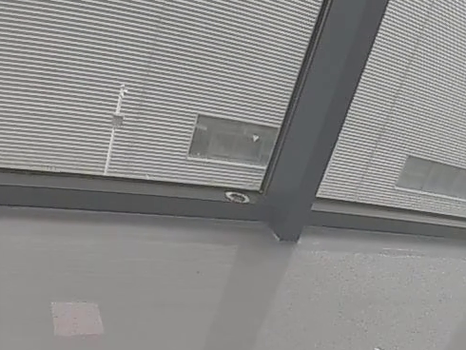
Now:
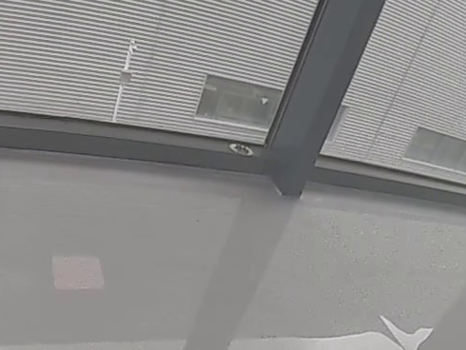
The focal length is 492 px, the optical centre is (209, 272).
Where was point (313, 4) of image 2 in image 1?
[302, 45]
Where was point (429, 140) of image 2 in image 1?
[420, 168]
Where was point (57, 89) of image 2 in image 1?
[51, 141]
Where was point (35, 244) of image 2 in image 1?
[36, 302]
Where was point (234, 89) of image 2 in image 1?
[225, 128]
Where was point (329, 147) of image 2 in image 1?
[325, 188]
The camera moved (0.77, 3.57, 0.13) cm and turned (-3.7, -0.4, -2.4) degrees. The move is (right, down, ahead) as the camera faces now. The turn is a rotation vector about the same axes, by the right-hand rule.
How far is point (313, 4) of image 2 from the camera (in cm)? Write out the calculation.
Match in image 1: (302, 45)
Lens distortion: too large to triangulate
Depth ≈ 120.8 cm
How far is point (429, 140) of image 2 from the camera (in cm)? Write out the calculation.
Match in image 1: (420, 168)
Lens distortion: too large to triangulate
Depth ≈ 161.9 cm
